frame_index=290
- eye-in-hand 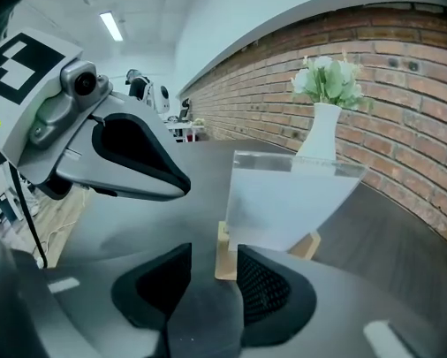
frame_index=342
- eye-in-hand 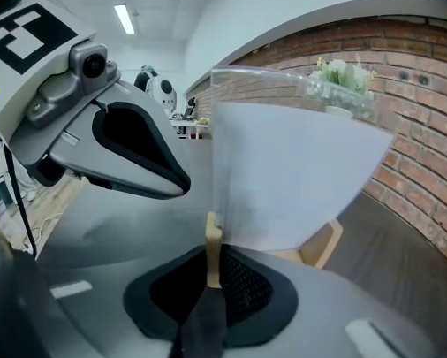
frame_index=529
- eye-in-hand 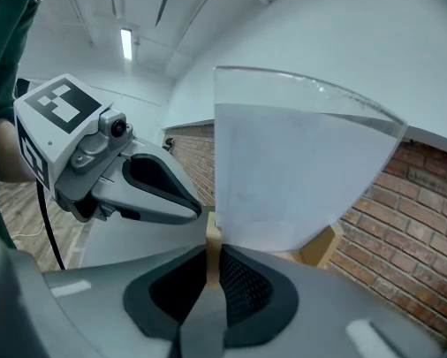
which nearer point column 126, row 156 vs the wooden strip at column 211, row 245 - the wooden strip at column 211, row 245
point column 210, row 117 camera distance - 122.7cm
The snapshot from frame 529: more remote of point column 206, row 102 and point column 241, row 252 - point column 206, row 102
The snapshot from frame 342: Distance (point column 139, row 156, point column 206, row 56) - 202.1cm
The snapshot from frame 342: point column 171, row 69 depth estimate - 305.9cm
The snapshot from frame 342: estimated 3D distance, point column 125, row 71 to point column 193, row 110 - 265.7cm
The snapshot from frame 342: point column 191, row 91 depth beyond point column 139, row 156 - 267.0cm
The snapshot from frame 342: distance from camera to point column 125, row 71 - 260.4cm
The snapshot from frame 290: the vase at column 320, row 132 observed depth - 24.5cm
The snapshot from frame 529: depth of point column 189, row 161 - 179.6cm
